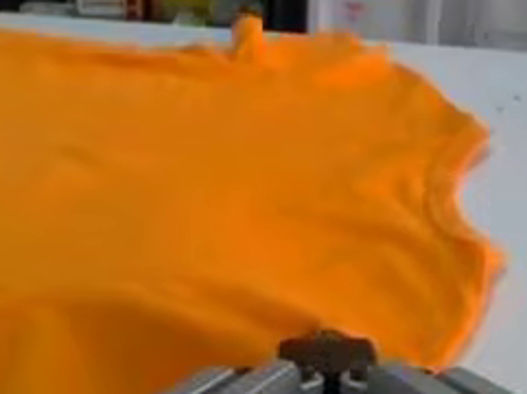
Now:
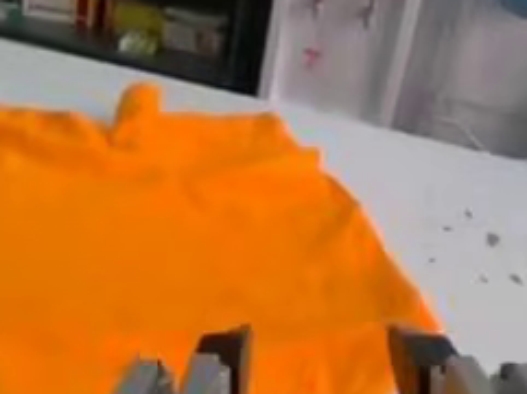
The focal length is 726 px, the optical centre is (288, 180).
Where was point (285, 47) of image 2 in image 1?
[326, 4]
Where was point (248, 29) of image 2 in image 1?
out of view
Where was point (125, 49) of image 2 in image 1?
hidden
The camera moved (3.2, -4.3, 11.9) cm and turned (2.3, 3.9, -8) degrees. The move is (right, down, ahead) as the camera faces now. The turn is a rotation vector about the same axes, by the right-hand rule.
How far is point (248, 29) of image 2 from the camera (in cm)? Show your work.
In image 1: out of view, so can't triangulate
Depth by eye ~ 179.7 cm
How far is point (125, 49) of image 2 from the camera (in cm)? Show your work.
In image 1: hidden, so can't triangulate
Depth by eye ~ 167.4 cm
